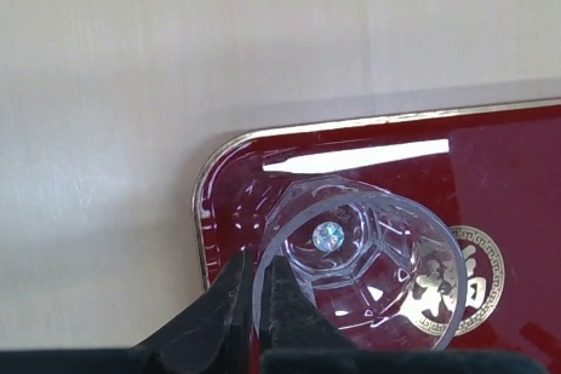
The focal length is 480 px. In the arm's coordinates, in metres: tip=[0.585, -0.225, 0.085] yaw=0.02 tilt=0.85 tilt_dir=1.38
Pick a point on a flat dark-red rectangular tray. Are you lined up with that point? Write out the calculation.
Flat dark-red rectangular tray: at (549, 187)
Going straight down, the gripper lands at: (237, 243)
Offset right in the image ≈ 0.156 m
Offset up in the image ≈ 0.022 m
Image right, in the arm's axes = (cos(yaw), sin(yaw)) = (cos(0.02), sin(0.02)) = (1.000, 0.020)
Image up, in the arm's axes = (-sin(yaw), cos(yaw)) = (-0.020, 1.000)
Move = offset right × image right + offset up × image up = 0.156 × (1.000, 0.020) + 0.022 × (-0.020, 1.000) = (0.156, 0.025) m
Goal = tip + move = (0.585, -0.225) + (0.156, 0.025) = (0.741, -0.200) m
Distance to move = √(0.156² + 0.025²) = 0.158 m
Lined up (within 0.02 m)? 0.158 ≥ 0.02, so no
